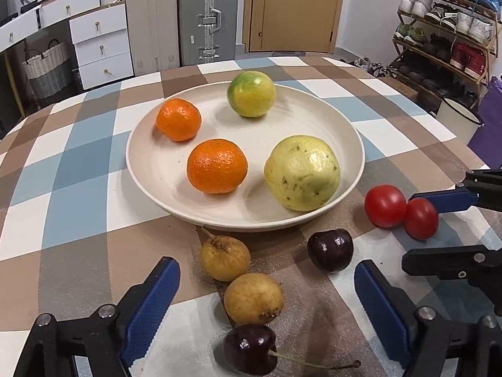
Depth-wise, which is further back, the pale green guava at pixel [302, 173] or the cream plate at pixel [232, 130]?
cream plate
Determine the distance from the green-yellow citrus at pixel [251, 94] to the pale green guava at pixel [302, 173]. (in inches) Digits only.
5.2
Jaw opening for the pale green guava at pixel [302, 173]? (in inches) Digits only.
2.2
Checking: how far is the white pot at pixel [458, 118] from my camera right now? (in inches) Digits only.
39.3
